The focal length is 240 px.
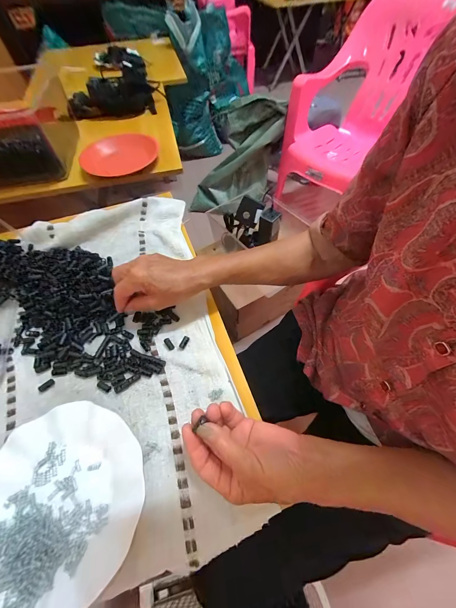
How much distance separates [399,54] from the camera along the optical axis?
91.0cm

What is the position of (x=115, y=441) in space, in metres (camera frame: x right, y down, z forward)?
(-0.134, 0.163, 0.288)

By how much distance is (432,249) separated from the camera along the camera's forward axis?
19.5cm

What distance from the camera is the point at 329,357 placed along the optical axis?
1.228ft

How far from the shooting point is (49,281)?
39.1cm

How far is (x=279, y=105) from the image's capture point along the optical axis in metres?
0.968

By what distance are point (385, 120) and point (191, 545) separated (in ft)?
4.721

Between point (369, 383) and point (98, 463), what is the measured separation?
13.01 inches

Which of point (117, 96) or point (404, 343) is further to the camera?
point (117, 96)

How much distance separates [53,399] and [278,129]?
118.4 cm

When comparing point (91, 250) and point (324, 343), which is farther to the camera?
point (91, 250)

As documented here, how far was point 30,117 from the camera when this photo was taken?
0.515 m

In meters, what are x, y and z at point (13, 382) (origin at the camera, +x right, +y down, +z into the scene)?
(-0.302, 0.110, 0.342)

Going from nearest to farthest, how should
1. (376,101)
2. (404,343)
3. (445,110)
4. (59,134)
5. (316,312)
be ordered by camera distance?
(445,110), (404,343), (316,312), (59,134), (376,101)

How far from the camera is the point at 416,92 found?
19.5 cm

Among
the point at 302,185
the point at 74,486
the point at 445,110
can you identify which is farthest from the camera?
the point at 302,185

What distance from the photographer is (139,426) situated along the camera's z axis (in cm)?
31.0

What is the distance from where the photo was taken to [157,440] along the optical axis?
302 millimetres

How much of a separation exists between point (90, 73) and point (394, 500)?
151.7 cm

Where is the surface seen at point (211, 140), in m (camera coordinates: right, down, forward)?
(-0.105, -1.009, 1.498)

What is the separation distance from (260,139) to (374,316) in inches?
41.88

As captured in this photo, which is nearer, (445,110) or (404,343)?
(445,110)

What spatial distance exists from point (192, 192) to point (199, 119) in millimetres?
395
